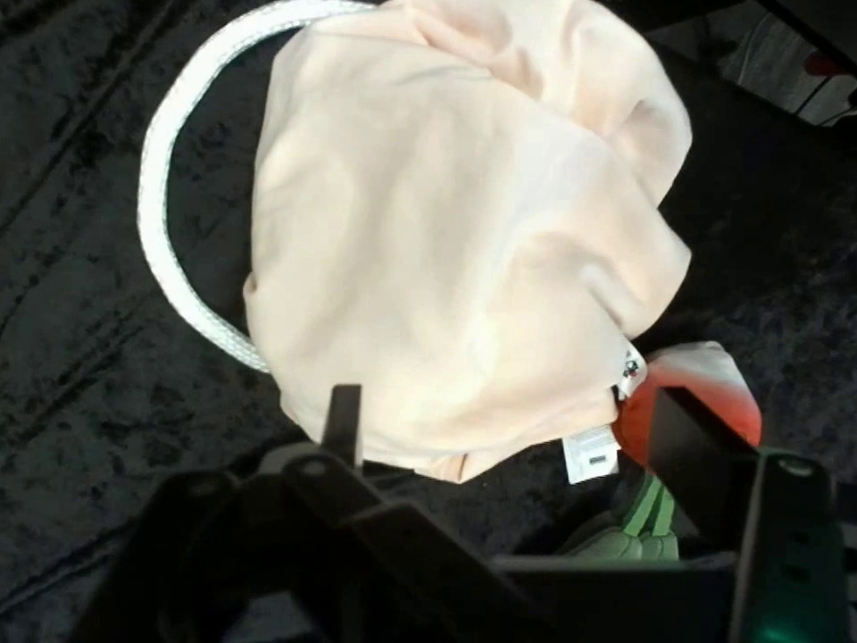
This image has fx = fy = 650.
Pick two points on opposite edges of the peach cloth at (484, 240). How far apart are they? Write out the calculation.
True span ~ 22.1 cm
Edges: (252, 239), (683, 242)
Span in the image = sqrt((683 - 252)**2 + (242 - 239)**2) = 431 px
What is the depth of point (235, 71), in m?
0.327
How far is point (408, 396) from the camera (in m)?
0.296
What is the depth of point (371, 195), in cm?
28.9
